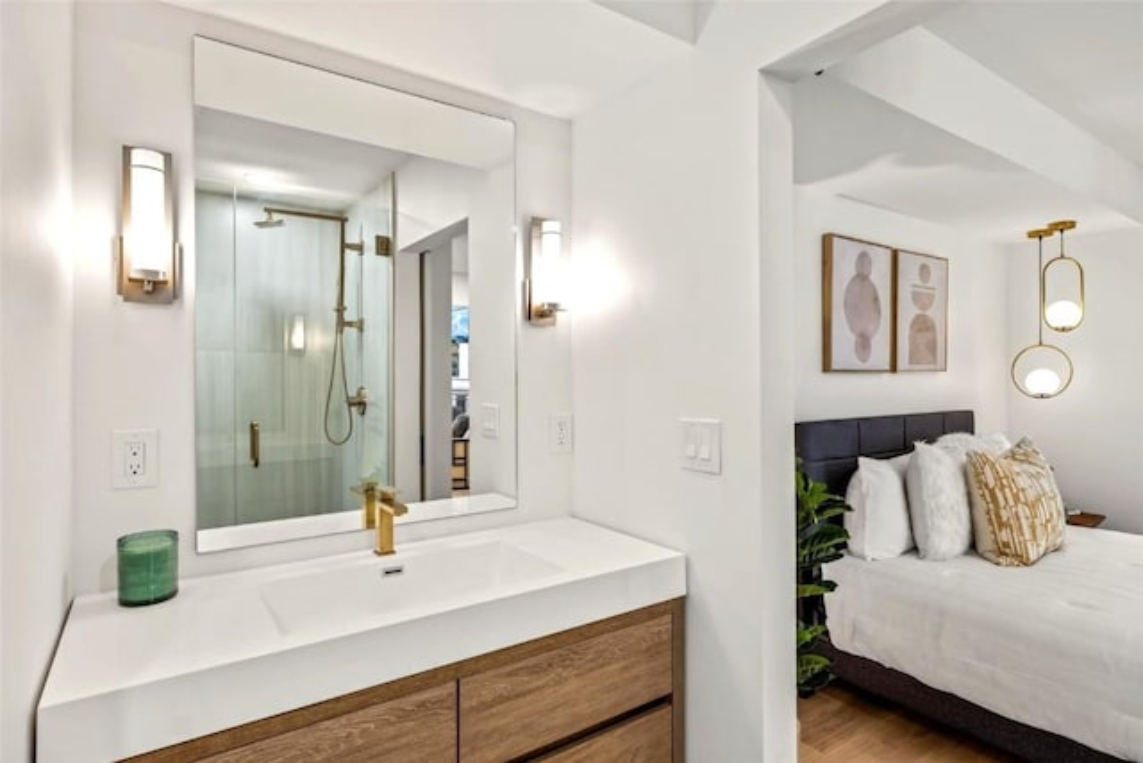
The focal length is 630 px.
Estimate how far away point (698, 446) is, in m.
1.523
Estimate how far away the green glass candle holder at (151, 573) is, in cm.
121.1
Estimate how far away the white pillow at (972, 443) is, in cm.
315.2
